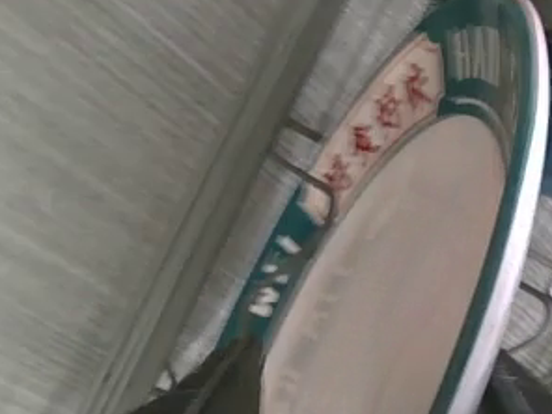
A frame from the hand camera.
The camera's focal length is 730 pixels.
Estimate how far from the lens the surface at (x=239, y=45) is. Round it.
0.27 m

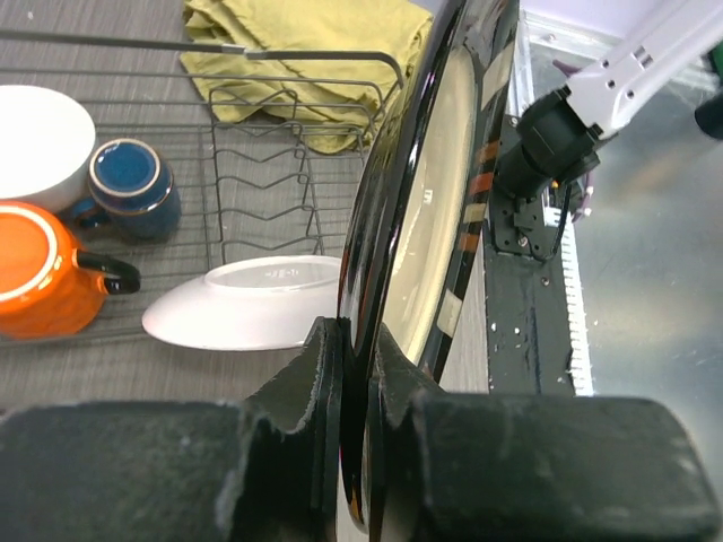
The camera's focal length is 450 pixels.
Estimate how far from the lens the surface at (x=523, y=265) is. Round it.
0.52 m

